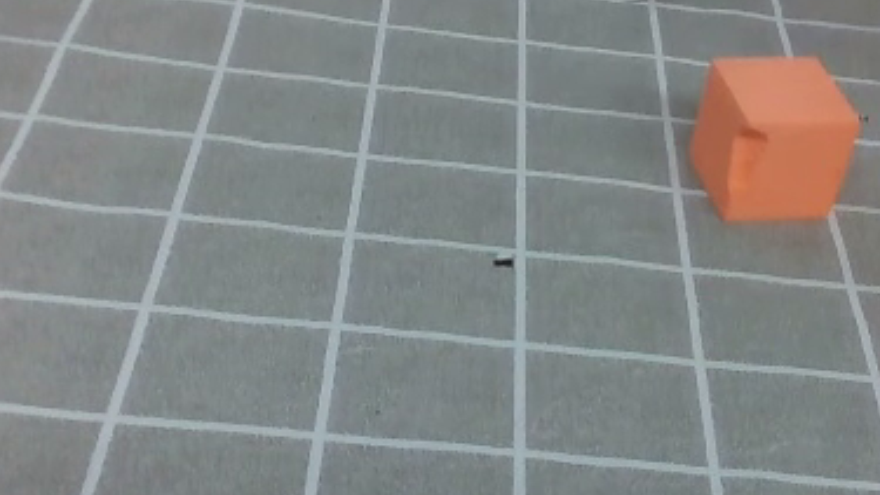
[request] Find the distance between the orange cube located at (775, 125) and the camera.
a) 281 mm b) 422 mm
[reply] b) 422 mm
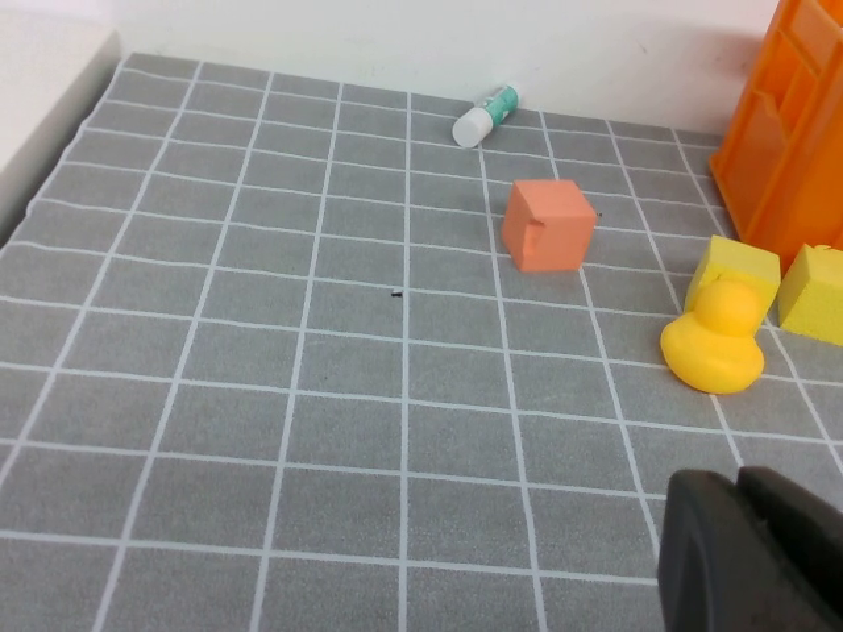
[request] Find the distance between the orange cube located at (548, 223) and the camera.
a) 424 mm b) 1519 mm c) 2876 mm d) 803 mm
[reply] a) 424 mm
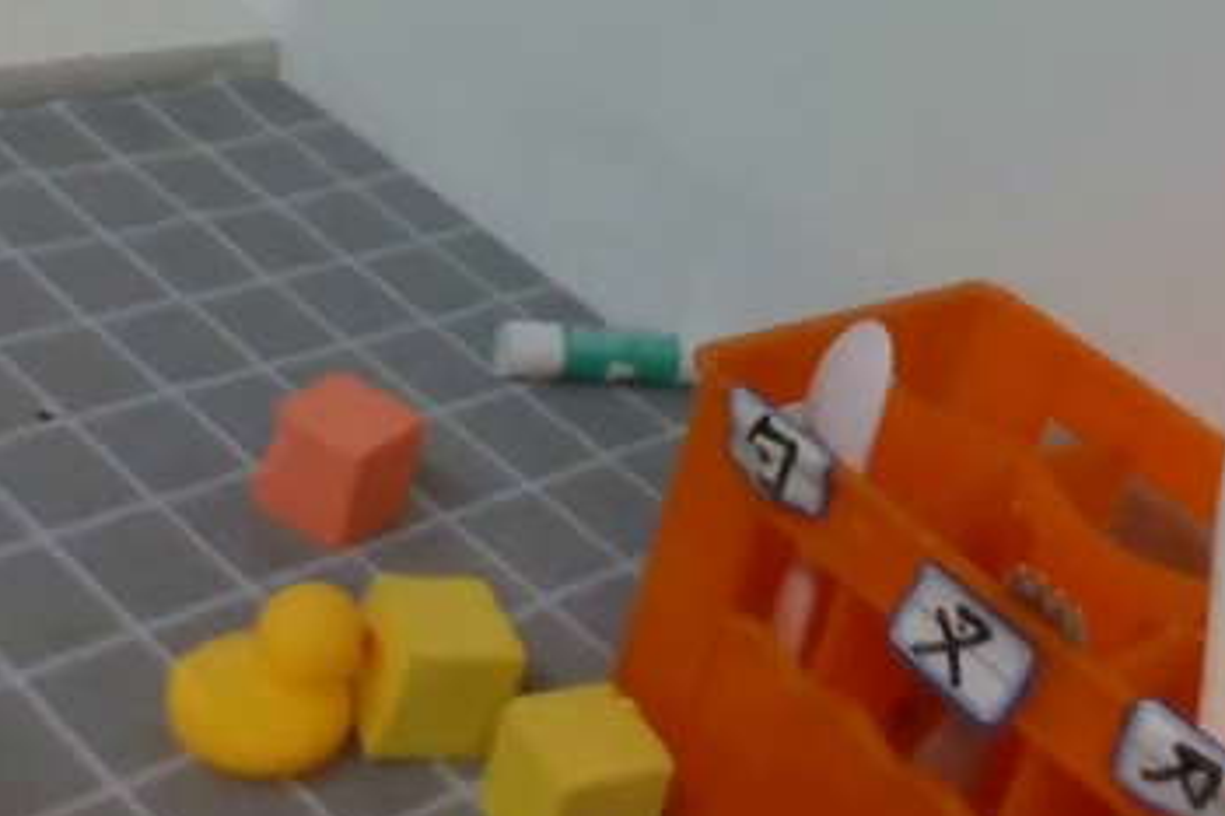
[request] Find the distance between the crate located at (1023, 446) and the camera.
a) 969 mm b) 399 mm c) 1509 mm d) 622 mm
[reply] d) 622 mm
